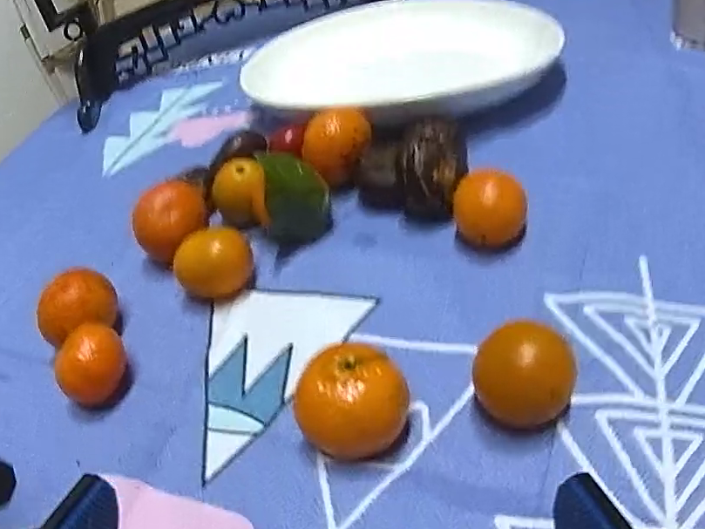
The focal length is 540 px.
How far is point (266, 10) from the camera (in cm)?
55.0
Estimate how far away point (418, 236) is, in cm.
26.6
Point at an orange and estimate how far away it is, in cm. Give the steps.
Location: (350, 405)
Opposite edges: (342, 459), (360, 343)
Size in the image = sqrt((360 - 342)^2 + (459 - 343)^2) = 117 px
Physical size: about 4.0 cm
Distance = focal length * physical size / size in the image = 540 * 4.0 / 117 = 18.5 cm
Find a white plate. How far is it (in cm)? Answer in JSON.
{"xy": [452, 56], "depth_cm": 40.1}
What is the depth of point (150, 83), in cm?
55.8
